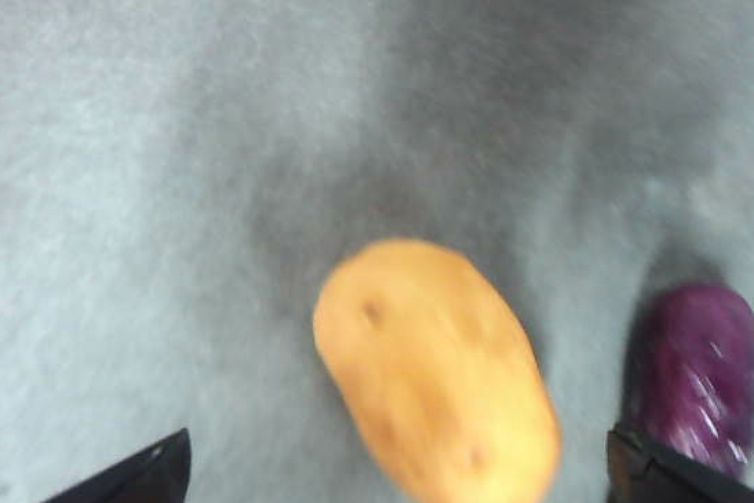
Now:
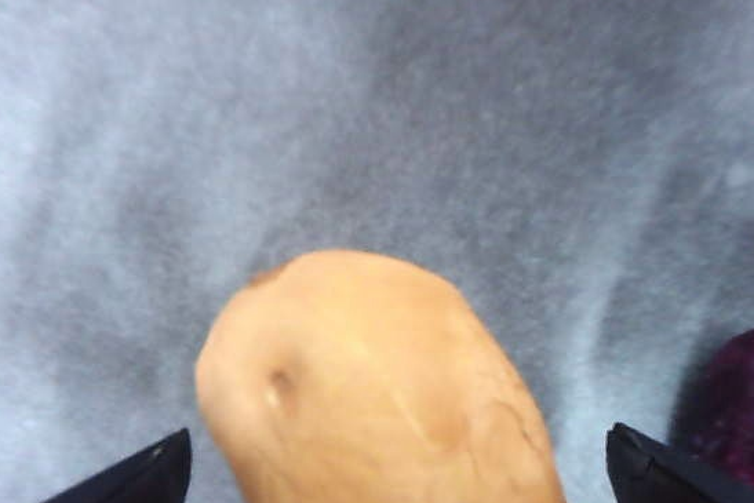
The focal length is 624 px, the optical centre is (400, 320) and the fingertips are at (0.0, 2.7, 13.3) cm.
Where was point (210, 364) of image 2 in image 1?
[325, 310]
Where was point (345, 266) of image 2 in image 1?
[402, 248]
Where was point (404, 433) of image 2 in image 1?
[445, 334]
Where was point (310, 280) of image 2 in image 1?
[383, 256]
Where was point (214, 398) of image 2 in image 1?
[330, 329]
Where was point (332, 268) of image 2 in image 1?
[395, 250]
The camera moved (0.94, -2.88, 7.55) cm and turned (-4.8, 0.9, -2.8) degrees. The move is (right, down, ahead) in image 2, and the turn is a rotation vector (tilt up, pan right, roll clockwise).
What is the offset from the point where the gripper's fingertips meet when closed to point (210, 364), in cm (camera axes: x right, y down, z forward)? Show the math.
Same point in image 1: (325, 310)
Lens distortion: small
With the camera's turn undone = (325, 310) rotated by (4.8, -0.9, 2.8) degrees = (316, 254)
Shift in y = 254 - 364 = -110 px
Pixels from centre = 254 - 320 = -66 px
Depth = (focal length * move down - pixels from centre * move ahead) / shift = (624 * (-2.88) - (-66) * 7.55) / (-110) = (-1797.12 - (-498.3)) / (-110) = -1298.82 / (-110) = 11.8 cm
Right of the camera = (x - centre x) * depth / focal length = (210 - 400) * 11.8 / 624 = -3.6 cm
Down from the camera = (y - centre y) * depth / focal length = (364 - 320) * 11.8 / 624 = 0.8 cm
Offset = (right, down, depth) - fingertips = (-3.6, 0.8, 11.8) - (0.0, 2.7, 13.3) = (-3.6, -1.9, -1.5) cm
Would the fingertips close on that exact spot? no
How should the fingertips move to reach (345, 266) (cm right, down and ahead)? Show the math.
Same point in image 1: (402, 248)
Lens distortion: small
With the camera's turn undone = (402, 248) rotated by (4.8, -0.9, 2.8) degrees = (397, 194)
Shift in y = 194 - 266 = -72 px
Pixels from centre = 194 - 320 = -126 px
Depth = (focal length * move down - pixels from centre * move ahead) / shift = (624 * (-2.88) - (-126) * 7.55) / (-72) = (-1797.12 - (-951.3)) / (-72) = -845.82 / (-72) = 11.7 cm
Right of the camera = (x - centre x) * depth / focal length = (345 - 400) * 11.7 / 624 = -1.0 cm
Down from the camera = (y - centre y) * depth / focal length = (266 - 320) * 11.7 / 624 = -1.0 cm
Offset = (right, down, depth) - fingertips = (-1.0, -1.0, 11.7) - (0.0, 2.7, 13.3) = (-1.0, -3.7, -1.6) cm
Would the fingertips close on that exact spot? no
